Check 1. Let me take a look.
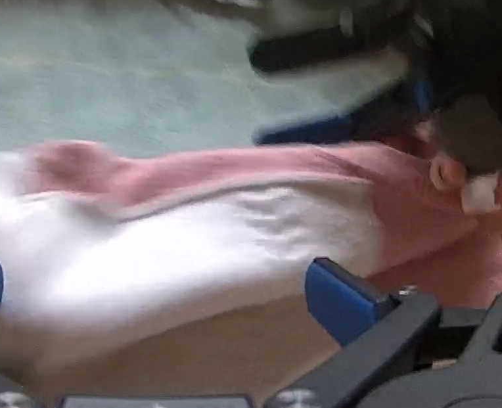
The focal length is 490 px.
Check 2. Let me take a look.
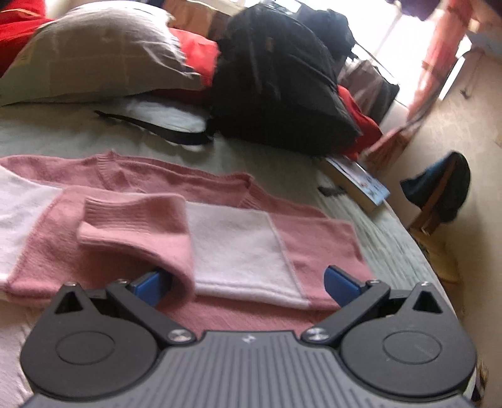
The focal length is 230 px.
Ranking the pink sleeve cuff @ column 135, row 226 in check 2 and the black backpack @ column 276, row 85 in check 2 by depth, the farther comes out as the black backpack.
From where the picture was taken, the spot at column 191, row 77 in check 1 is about 32.8 cm away.
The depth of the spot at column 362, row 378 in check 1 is 7.3 cm.
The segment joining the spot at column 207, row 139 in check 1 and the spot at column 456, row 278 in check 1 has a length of 17.4 cm.
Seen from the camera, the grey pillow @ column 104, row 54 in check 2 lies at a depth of 29.0 cm.
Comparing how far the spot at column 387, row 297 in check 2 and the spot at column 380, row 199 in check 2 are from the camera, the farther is the spot at column 380, row 199 in check 2.
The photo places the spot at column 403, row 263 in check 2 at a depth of 41.6 cm.
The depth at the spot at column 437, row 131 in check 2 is 124.7 cm.
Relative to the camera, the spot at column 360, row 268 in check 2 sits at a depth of 27.6 cm.
